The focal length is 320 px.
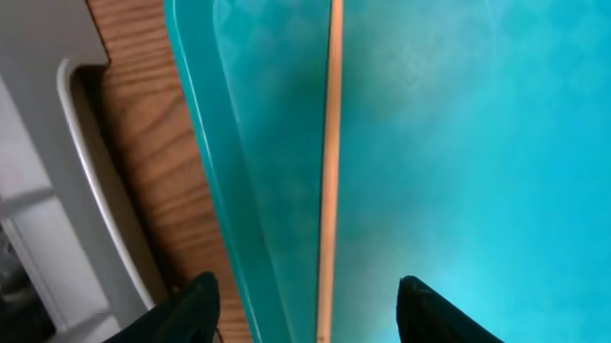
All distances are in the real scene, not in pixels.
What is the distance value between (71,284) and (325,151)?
11.7 centimetres

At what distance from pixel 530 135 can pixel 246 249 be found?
0.473 feet

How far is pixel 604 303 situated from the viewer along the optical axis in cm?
15.5

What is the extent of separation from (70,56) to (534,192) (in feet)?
0.714

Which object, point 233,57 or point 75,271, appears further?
point 233,57

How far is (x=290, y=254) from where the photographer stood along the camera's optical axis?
171mm

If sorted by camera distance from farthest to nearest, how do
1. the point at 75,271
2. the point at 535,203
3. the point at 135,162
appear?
the point at 135,162, the point at 535,203, the point at 75,271

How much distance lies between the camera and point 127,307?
0.142 meters

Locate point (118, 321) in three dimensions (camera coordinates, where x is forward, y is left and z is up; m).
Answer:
(0.136, 0.079, -0.064)

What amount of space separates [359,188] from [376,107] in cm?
3.9

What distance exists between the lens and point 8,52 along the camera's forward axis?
0.119 metres

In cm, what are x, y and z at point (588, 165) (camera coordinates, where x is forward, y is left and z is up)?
(14.1, -12.7, 0.3)

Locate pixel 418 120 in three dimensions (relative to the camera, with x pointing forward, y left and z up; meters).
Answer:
(0.147, -0.052, 0.023)

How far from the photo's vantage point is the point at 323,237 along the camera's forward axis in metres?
0.165

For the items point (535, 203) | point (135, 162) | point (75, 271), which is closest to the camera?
point (75, 271)

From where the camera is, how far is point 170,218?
177 millimetres

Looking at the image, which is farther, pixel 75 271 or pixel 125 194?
pixel 125 194

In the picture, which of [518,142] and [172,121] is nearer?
[518,142]

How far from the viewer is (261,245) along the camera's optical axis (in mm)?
171

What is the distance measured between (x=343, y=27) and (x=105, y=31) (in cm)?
11.5

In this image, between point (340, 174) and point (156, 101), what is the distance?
0.099m

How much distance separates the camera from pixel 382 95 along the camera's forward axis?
0.480 ft

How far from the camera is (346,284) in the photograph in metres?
0.171
